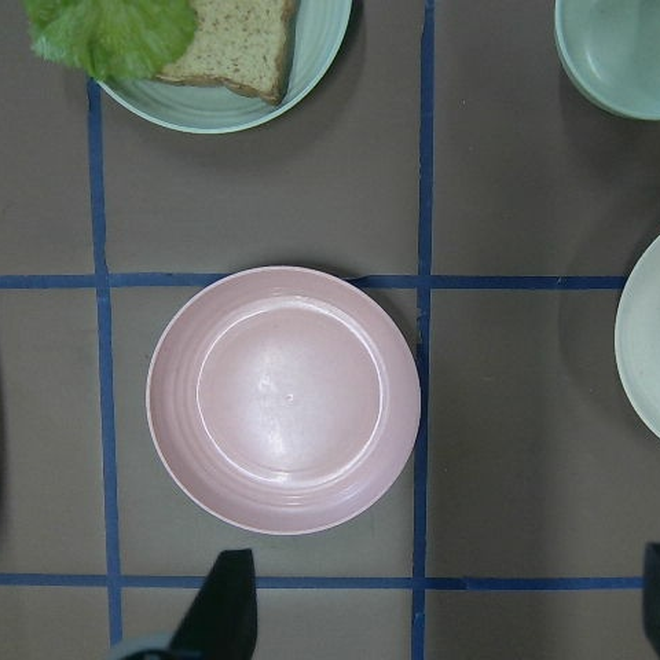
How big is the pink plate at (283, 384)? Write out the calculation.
True span ≈ 20.3 cm
Edges: (149, 371), (415, 428)
Span in the image = sqrt((415 - 149)^2 + (428 - 371)^2) = 272 px
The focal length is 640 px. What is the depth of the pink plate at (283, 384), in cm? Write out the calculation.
Distance = focal length * true span / span in the image = 640 * 20.3 / 272 = 47.8 cm
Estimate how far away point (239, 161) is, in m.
0.476
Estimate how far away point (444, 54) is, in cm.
46.8
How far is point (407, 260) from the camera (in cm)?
48.5
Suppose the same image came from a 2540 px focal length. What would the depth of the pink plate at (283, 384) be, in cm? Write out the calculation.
Distance = focal length * true span / span in the image = 2540 * 20.3 / 272 = 189.6 cm
